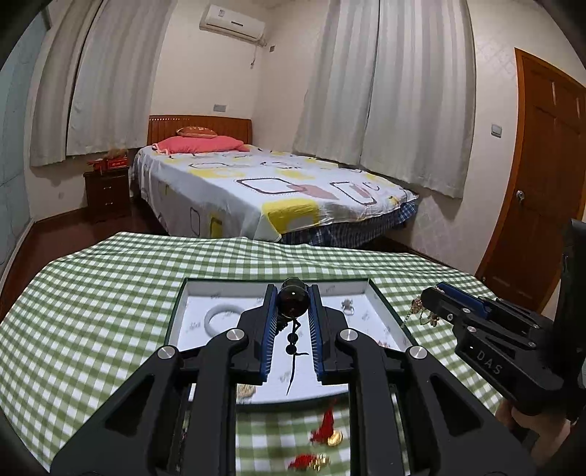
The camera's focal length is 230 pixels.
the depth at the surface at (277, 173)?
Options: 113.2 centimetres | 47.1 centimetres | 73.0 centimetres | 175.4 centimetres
113.2 centimetres
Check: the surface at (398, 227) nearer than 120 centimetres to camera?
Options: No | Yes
No
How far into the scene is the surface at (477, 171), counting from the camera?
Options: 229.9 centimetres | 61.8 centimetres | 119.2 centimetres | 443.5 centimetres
119.2 centimetres
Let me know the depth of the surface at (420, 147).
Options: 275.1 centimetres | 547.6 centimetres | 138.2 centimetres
138.2 centimetres
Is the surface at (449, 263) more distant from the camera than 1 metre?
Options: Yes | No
Yes
